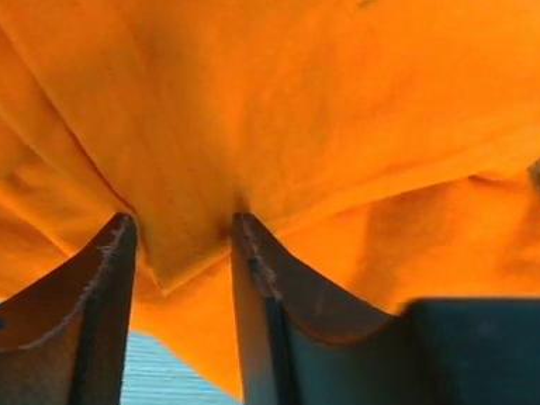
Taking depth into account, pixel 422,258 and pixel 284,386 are 3.9 inches apart.
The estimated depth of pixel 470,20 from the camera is 5.2 inches.
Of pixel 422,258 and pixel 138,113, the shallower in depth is pixel 138,113.
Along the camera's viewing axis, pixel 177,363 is 7.3 inches out.
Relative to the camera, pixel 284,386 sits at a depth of 2.9 inches.
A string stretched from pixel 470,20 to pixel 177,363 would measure 5.3 inches.
